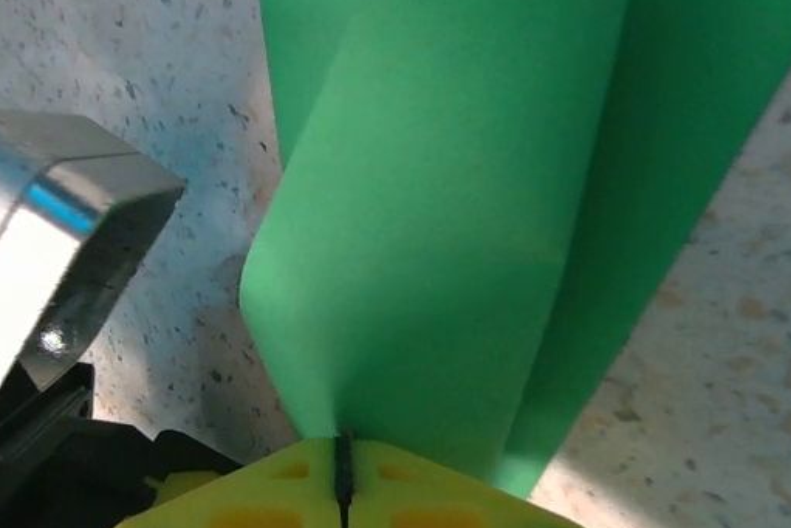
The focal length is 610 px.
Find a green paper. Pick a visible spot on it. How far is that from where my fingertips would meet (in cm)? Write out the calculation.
Where the fingertips would meet: pixel (345, 471), depth: about 9.3 cm
Green paper: pixel (401, 277), depth: about 8.1 cm
Ahead = object depth - fingertip depth = 8.1 - 9.3 = -1.2 cm
Right of the fingertips: about 0.7 cm
Down from the fingertips: about -3.0 cm
Total distance = sqrt(ahead^2 + right^2 + down^2) = sqrt((-1.2)^2 + 0.7^2 + (-3.0)^2) = 3.3 cm
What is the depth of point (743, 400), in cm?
7.7
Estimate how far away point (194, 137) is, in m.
0.138
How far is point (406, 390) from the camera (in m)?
0.088
